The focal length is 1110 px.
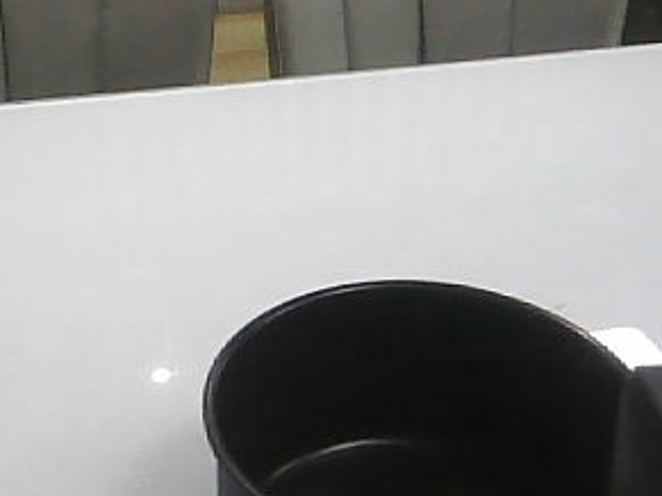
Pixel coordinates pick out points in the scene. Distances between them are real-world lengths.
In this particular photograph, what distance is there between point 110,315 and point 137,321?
18 mm

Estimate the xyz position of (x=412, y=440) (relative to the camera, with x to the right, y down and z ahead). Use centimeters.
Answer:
(3.8, 8.9, 53.2)

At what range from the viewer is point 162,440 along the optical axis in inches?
21.12

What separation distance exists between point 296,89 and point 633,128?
27.3cm

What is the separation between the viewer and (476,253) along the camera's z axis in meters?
0.705

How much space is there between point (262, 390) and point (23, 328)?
7.59 inches

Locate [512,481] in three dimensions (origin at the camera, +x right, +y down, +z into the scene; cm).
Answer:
(8.0, 10.3, 51.1)

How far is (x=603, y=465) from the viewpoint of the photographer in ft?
1.524

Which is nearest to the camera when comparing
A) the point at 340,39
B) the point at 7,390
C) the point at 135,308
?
the point at 7,390

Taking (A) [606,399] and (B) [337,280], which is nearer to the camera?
(A) [606,399]

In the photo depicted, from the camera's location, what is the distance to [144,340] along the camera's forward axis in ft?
2.003

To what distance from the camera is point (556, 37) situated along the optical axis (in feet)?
4.699

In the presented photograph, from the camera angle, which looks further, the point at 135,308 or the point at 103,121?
the point at 103,121

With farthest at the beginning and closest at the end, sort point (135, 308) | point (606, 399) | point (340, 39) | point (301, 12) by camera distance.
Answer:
point (340, 39)
point (301, 12)
point (135, 308)
point (606, 399)

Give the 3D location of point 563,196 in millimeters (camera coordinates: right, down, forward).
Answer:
(160, -36, 777)

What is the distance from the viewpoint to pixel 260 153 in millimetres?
822

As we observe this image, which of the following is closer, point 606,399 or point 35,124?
point 606,399

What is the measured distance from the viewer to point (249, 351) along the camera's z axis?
1.534 feet

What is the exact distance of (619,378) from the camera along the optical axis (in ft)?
1.456

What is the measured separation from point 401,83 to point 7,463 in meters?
0.541

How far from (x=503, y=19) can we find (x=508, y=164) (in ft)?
2.237

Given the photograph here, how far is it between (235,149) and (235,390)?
392 mm

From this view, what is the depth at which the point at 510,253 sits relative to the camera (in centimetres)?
70.7
